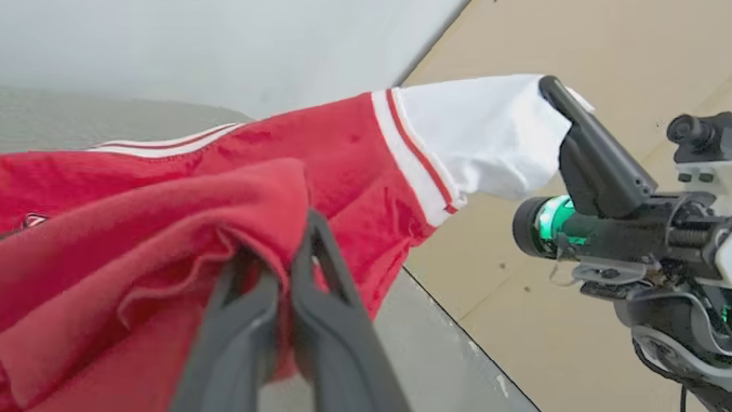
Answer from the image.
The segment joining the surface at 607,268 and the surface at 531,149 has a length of 11.7 centimetres.
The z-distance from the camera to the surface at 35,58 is 60.7 centimetres.
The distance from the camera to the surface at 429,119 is 27.6 centimetres.
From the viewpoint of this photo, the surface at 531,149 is 26.1 centimetres away.
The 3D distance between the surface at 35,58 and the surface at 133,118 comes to 21.6 centimetres.
